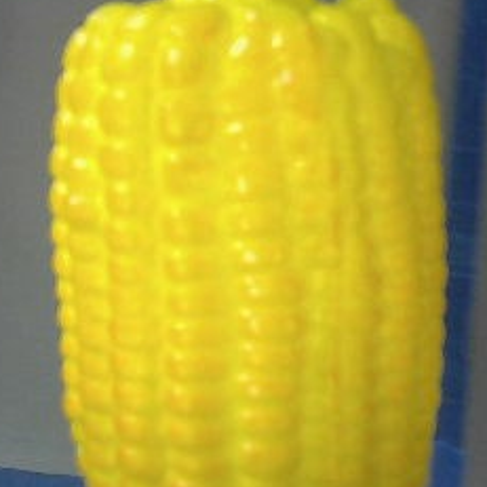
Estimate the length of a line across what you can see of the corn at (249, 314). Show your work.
True span ≈ 4.4 cm
Endpoints: (60, 314), (441, 314)
Span in pixels = 441 - 60 = 381 px
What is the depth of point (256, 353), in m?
0.104
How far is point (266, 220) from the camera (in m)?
0.103
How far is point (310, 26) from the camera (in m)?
0.103
